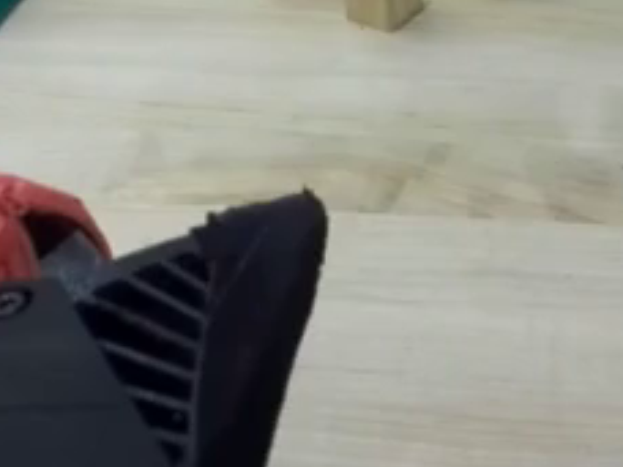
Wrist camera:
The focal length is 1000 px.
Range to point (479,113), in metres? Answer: 0.449 m.
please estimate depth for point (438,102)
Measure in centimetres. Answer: 45.8 cm.
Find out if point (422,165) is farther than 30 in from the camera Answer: No.
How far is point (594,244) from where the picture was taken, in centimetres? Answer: 38.1 cm.
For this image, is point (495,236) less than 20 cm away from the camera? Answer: No.
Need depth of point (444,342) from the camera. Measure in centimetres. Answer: 36.1 cm.
